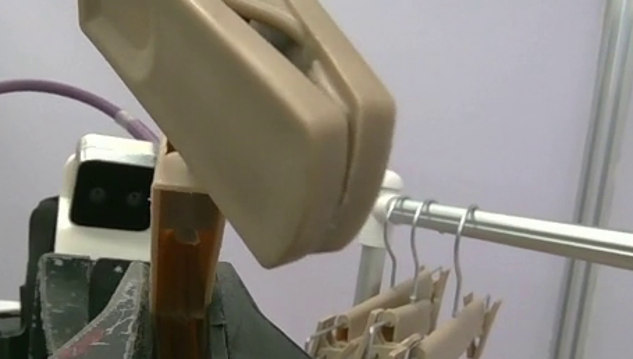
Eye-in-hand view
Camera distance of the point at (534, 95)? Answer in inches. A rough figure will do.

37 inches

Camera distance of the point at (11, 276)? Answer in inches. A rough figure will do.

28 inches

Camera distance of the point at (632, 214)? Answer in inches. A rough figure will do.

35 inches

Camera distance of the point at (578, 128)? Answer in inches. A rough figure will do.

38 inches

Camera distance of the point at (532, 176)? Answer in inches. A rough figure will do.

37 inches

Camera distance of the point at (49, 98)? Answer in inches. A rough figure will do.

28 inches

